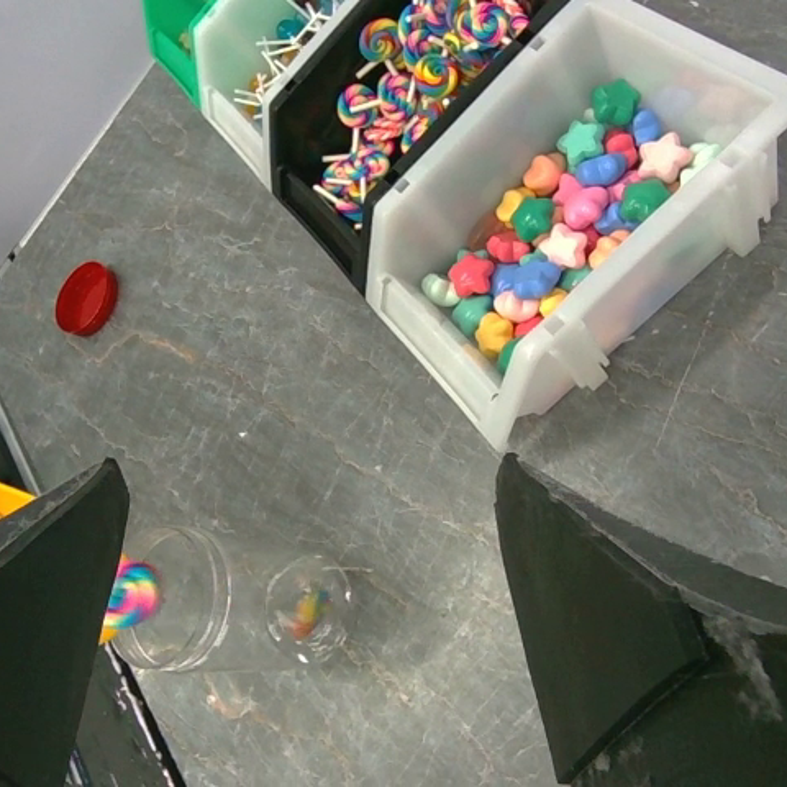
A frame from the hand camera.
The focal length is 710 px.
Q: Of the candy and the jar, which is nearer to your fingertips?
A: jar
